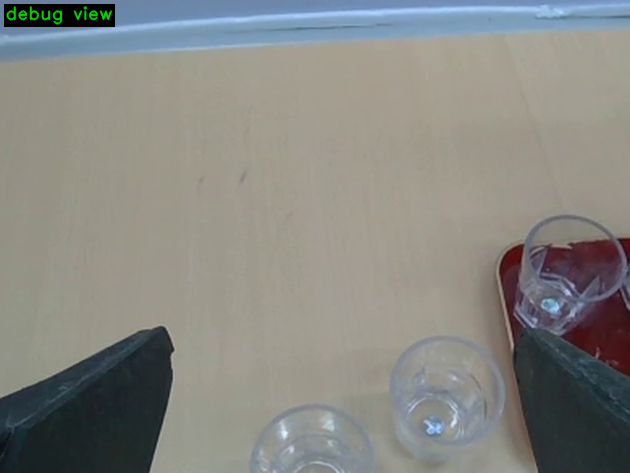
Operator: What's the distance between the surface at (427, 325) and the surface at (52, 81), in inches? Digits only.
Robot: 15.6
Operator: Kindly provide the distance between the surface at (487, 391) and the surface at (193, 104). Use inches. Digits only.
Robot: 13.6
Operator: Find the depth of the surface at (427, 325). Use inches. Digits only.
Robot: 17.1
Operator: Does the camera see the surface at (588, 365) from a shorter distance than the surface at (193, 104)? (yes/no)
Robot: yes
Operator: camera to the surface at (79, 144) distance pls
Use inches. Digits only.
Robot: 21.3
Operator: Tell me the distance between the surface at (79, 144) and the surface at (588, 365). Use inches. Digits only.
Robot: 19.8
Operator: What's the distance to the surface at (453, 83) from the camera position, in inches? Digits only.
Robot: 22.4
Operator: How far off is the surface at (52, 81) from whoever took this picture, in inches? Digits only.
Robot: 23.0
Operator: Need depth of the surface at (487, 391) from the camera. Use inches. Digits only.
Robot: 15.6
